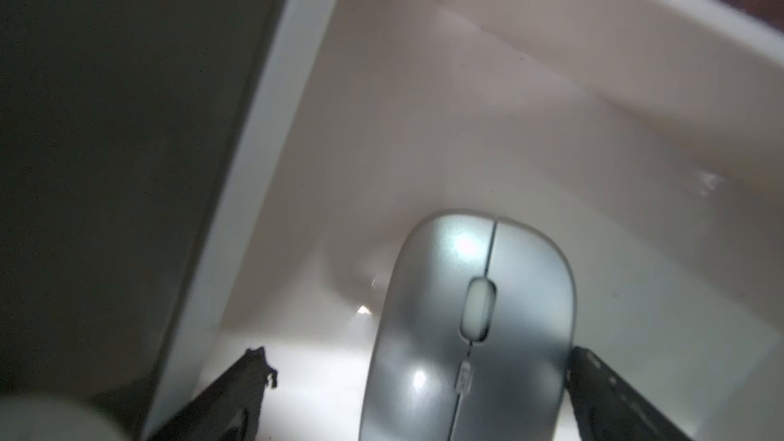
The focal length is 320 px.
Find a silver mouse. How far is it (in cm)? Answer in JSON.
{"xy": [474, 337], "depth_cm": 9.8}
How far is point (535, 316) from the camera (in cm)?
9.7
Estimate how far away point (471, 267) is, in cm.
10.0
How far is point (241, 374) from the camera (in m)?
0.082
